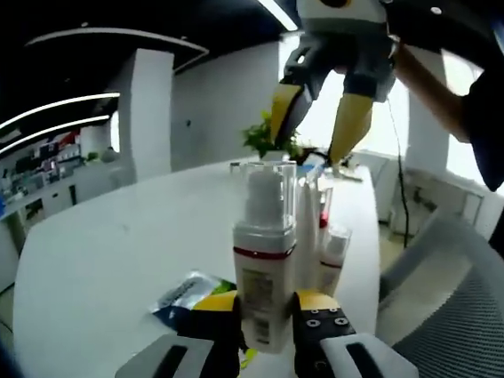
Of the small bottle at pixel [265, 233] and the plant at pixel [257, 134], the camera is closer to the small bottle.
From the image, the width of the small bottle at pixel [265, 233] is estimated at 28 mm.
